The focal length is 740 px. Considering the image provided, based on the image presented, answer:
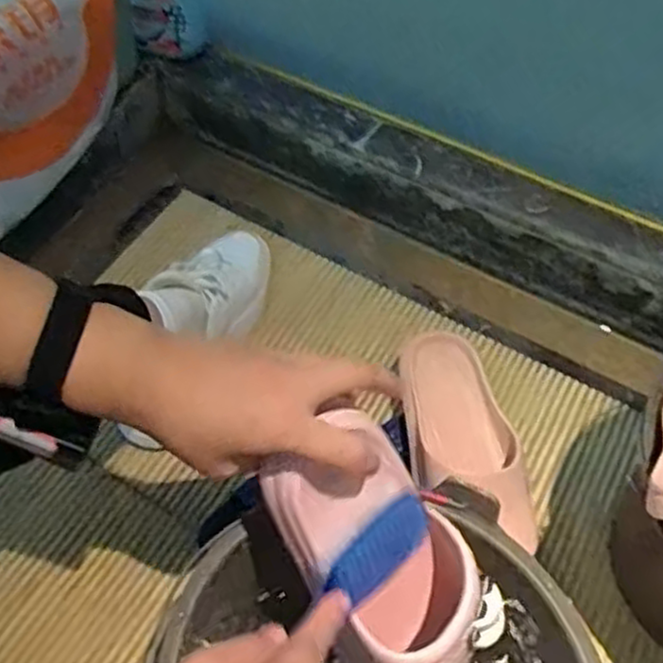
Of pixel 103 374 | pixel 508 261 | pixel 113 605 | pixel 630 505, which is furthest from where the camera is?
pixel 508 261

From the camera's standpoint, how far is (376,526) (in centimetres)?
46.7

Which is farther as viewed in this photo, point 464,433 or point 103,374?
point 464,433

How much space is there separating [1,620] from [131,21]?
2.152ft

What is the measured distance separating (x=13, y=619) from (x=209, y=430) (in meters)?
0.38

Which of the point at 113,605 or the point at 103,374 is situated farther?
the point at 113,605

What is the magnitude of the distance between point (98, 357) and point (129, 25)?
0.61 m

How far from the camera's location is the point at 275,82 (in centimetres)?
89.3

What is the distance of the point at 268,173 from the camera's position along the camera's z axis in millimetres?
938

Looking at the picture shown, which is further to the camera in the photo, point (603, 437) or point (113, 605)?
point (603, 437)

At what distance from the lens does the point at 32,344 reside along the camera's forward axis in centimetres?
37.1

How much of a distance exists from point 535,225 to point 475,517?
37.8 cm

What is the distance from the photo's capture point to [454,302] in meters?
0.91

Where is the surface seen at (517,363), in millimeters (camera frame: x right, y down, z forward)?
(197, 33, 834)

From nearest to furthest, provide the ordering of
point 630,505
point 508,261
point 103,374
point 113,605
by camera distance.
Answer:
point 103,374, point 113,605, point 630,505, point 508,261

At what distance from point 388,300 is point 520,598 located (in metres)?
0.38

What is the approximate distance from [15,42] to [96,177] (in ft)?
0.95

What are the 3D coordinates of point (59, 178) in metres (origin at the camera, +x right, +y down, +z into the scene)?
(-0.288, -0.163, 0.754)

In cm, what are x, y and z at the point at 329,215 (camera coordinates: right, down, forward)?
(-0.4, -14.6, 93.2)

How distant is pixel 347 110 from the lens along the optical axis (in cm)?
89.0

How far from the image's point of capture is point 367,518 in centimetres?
47.1

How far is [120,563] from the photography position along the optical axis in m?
0.68

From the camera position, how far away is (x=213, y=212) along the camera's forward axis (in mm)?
895
